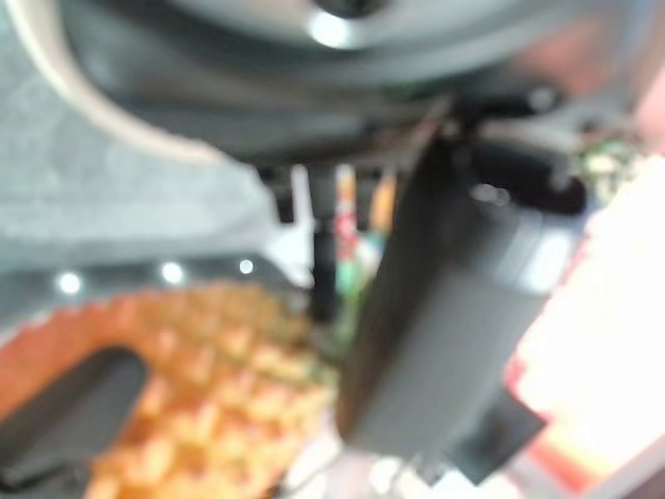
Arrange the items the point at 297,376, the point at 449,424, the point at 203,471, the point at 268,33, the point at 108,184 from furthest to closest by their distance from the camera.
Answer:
1. the point at 108,184
2. the point at 297,376
3. the point at 203,471
4. the point at 449,424
5. the point at 268,33

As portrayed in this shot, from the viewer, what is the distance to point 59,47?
0.413 feet

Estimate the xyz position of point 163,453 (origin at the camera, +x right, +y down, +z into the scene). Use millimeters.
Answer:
(-53, 55, 91)

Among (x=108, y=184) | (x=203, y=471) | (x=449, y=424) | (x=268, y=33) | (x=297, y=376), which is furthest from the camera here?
(x=108, y=184)

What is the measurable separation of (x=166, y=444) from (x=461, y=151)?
109mm

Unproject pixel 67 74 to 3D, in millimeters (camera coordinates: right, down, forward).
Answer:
(-119, -80, 132)

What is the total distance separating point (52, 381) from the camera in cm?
8.4

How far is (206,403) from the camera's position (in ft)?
0.341

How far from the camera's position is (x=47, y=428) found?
71 millimetres

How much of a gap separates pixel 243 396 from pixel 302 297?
0.166ft

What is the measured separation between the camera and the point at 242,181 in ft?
2.026

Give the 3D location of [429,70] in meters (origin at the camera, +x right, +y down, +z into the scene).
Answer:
(0.013, -0.031, 0.050)

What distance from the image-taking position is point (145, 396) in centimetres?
9.8

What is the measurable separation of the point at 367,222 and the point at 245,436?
0.362 feet

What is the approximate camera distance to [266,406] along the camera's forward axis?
0.124 metres

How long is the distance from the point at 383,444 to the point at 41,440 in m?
0.079

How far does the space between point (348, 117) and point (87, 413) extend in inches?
3.70

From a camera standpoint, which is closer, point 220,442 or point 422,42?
point 422,42

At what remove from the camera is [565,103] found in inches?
2.05

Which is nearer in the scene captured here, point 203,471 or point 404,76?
point 404,76

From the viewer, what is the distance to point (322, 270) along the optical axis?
14.2cm

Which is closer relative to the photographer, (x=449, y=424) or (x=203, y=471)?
(x=449, y=424)

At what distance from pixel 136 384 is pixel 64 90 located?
0.135 metres
